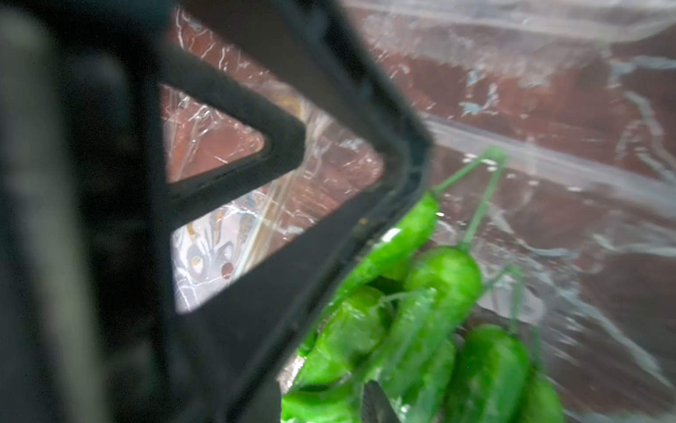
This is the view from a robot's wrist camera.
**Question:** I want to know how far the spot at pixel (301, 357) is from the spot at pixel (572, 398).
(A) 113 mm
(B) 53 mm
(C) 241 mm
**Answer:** (A)

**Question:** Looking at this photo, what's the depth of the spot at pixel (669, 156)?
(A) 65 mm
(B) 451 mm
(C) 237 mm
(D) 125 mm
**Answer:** (D)

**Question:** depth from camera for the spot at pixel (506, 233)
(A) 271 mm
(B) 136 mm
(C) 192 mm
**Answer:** (B)

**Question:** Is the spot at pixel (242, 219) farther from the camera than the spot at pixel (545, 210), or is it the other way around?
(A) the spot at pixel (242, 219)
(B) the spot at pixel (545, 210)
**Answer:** (A)

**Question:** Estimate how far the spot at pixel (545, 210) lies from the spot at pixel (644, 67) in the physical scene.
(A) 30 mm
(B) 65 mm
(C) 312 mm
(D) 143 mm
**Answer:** (B)

